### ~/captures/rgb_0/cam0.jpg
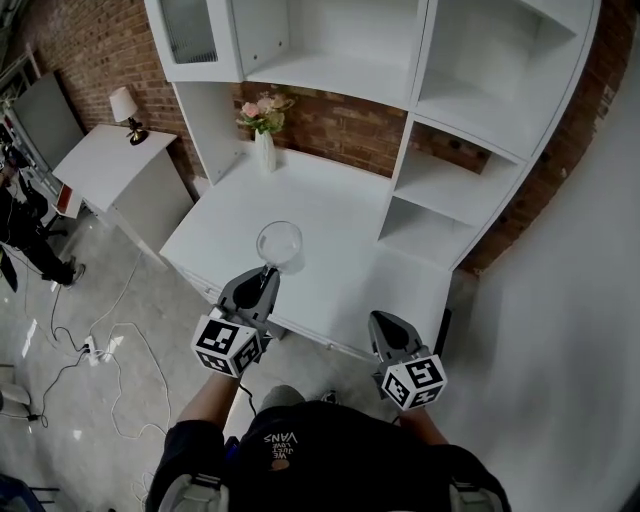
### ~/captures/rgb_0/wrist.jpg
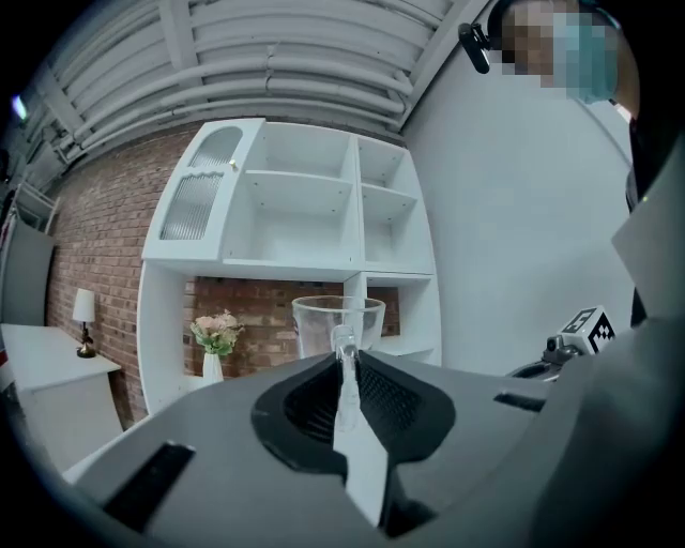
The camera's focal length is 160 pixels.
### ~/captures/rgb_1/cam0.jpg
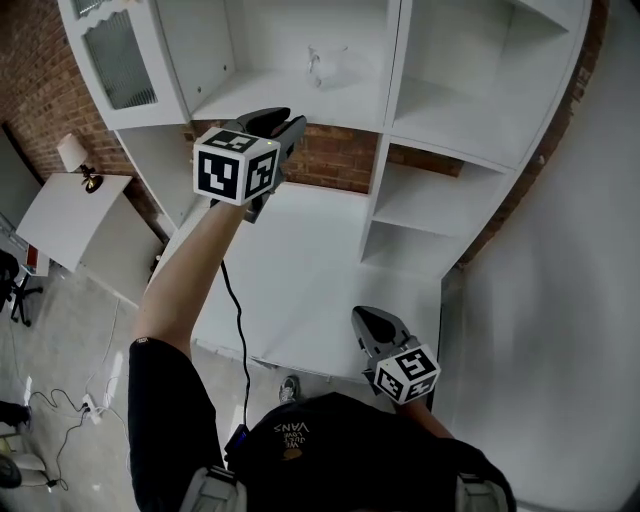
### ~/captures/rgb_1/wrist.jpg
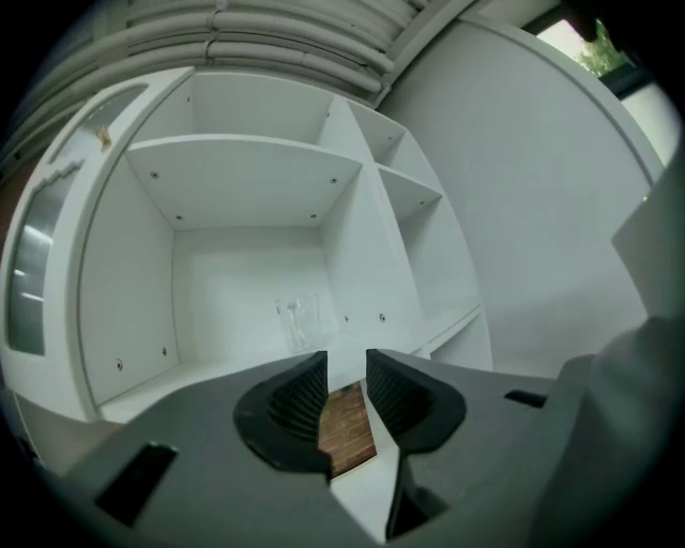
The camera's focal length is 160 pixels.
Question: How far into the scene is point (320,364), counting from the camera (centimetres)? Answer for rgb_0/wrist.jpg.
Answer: Approx. 9.0 centimetres

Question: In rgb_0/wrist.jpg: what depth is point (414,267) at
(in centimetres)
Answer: Approx. 53.0 centimetres

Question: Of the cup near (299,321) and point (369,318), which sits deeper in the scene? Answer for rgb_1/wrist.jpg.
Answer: The cup near (299,321)

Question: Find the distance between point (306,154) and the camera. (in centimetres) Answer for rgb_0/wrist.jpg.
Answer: Approx. 70.0 centimetres

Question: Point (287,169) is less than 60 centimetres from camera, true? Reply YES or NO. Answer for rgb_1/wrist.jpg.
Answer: YES

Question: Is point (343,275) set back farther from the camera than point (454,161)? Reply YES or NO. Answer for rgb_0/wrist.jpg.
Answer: NO

